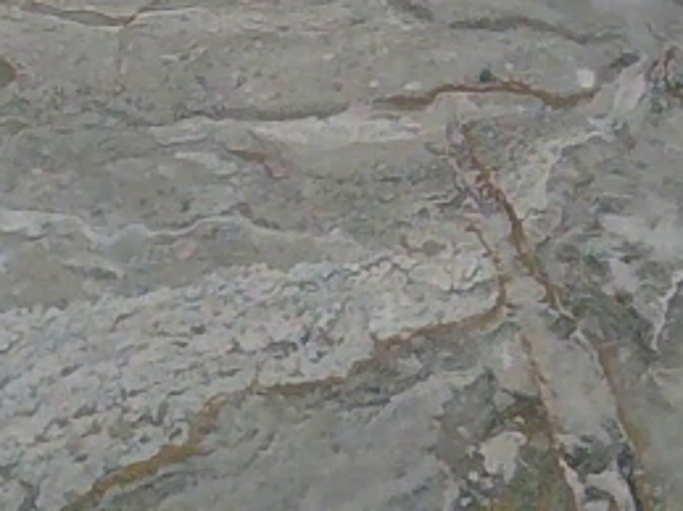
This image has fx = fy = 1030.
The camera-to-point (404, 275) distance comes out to 7in.
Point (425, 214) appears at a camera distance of 8in.
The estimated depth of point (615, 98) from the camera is 8in.
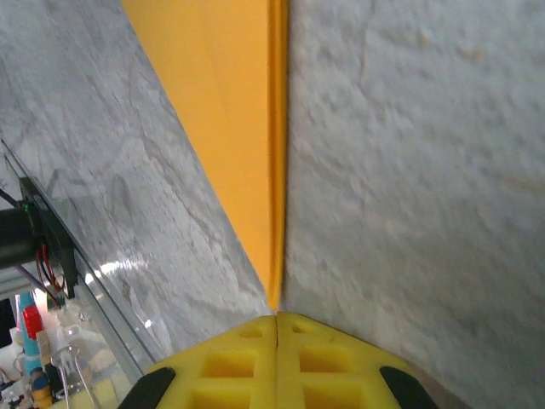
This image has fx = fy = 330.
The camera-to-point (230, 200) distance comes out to 4in.
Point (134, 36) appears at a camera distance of 5in.
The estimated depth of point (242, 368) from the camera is 3in.
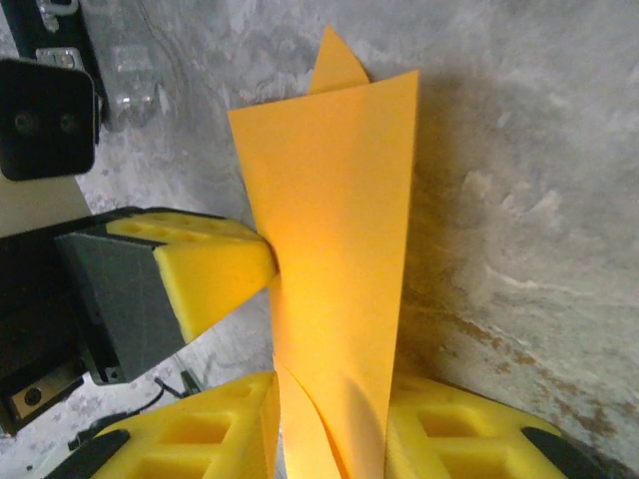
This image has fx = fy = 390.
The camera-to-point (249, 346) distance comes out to 9in.
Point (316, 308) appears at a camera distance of 5in.
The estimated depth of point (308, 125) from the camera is 4in.
